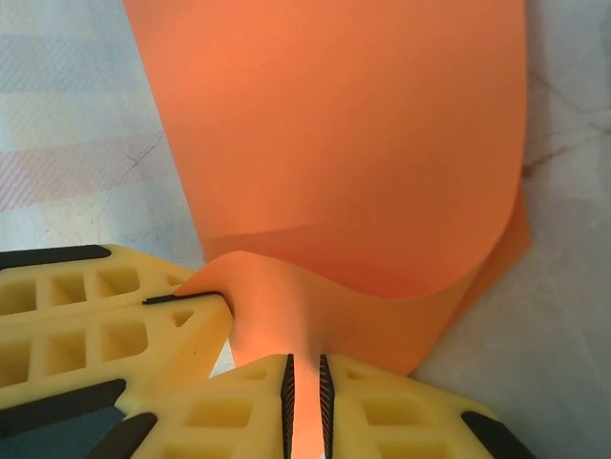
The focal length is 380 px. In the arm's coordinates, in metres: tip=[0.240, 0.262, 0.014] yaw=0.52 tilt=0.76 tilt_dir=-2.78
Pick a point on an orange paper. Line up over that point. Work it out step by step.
Orange paper: pixel (347, 133)
Where the gripper would land: (316, 365)
Gap right in the picture ~ 0.008 m
Gap up in the picture ~ 0.058 m
Picture right, in the arm's axes = (cos(yaw), sin(yaw)) = (cos(0.52), sin(0.52)) = (0.868, 0.497)
Picture up, in the arm's axes = (-sin(yaw), cos(yaw)) = (-0.497, 0.868)
Move = gap right * picture right + gap up * picture up = 0.008 * (0.868, 0.497) + 0.058 * (-0.497, 0.868) = (-0.022, 0.054) m
Goal = tip + move = (0.240, 0.262) + (-0.022, 0.054) = (0.218, 0.316) m
Length of the move = sqrt((-0.022)**2 + 0.054**2) = 0.058 m
Lined up before moving (within 0.02 m)? 0.058 >= 0.02, so no
